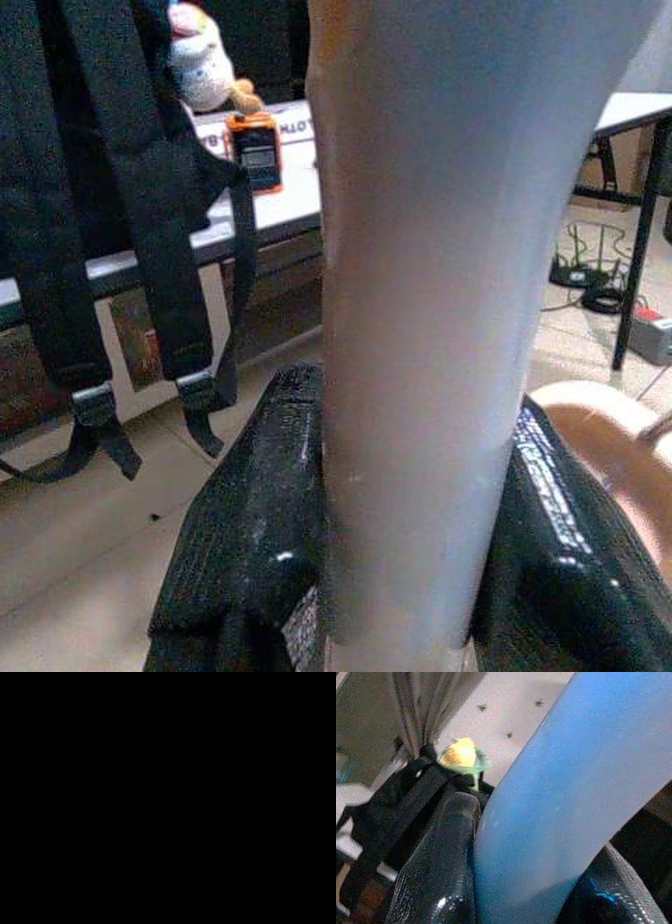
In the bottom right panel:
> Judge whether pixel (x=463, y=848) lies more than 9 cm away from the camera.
no
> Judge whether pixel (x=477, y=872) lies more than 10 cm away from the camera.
no
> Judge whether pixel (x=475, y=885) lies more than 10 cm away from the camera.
no
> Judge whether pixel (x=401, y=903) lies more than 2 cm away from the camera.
yes
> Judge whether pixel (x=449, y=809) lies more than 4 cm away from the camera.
yes
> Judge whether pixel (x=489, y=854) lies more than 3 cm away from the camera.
yes
